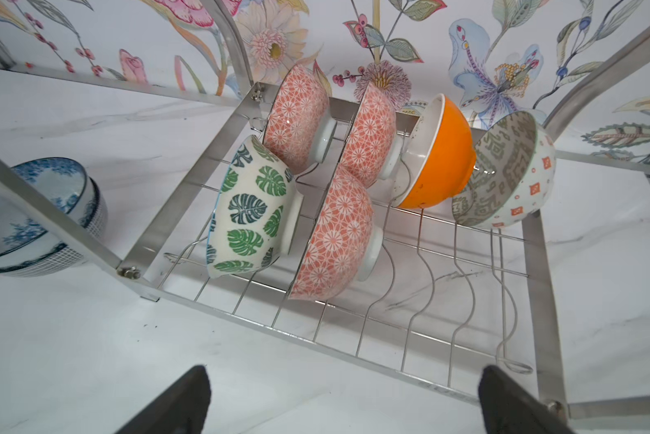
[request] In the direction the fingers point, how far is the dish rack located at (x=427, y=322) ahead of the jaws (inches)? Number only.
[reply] 6.1
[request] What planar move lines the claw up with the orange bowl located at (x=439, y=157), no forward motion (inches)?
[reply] right: 3.2, up: 1.2
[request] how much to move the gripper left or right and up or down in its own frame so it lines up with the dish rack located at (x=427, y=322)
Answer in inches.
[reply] right: 3.4, down: 4.9
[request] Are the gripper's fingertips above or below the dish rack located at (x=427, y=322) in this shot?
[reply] below
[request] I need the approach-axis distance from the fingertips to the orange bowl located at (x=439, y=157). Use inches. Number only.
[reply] 7.1
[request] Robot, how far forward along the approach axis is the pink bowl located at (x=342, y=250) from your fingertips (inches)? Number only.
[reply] 4.0
